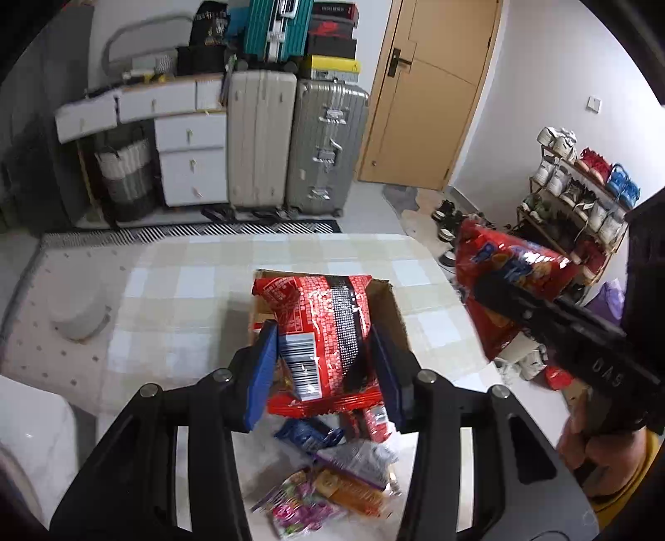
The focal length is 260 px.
Say the depth of the spot at pixel <142, 99>.

73.3cm

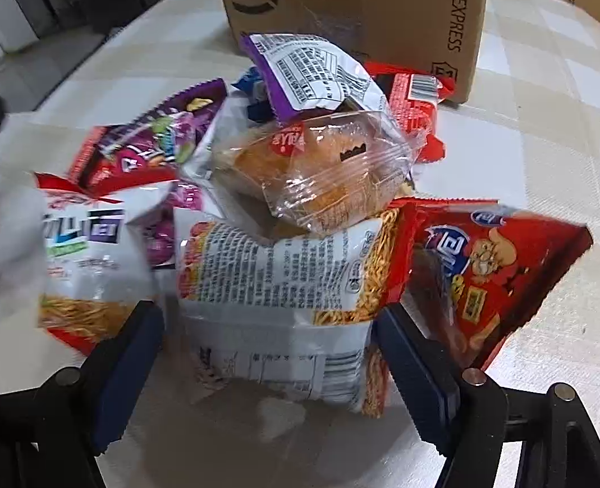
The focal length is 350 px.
Say the depth of the spot at pixel <314, 381>.

11.0cm

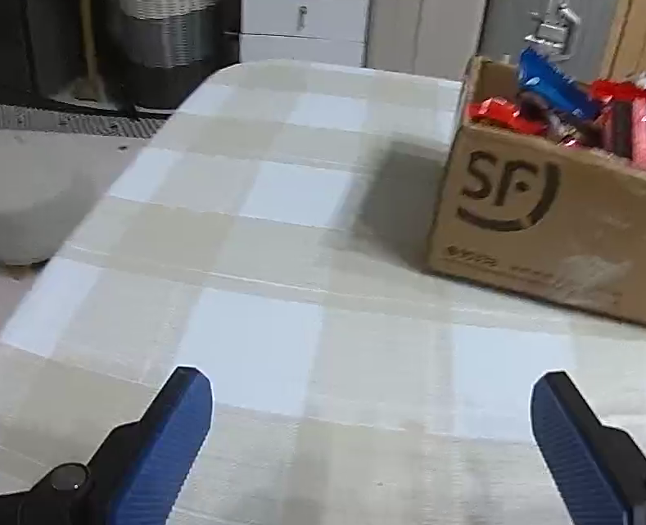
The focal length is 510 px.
Say the depth of the spot at pixel <345, 471>.

21.1cm

